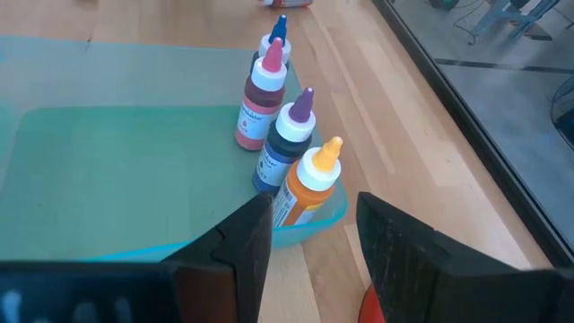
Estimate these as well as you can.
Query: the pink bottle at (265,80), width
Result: It's about 1.3 inches across.
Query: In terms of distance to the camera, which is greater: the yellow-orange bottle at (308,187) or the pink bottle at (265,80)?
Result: Farther: the pink bottle
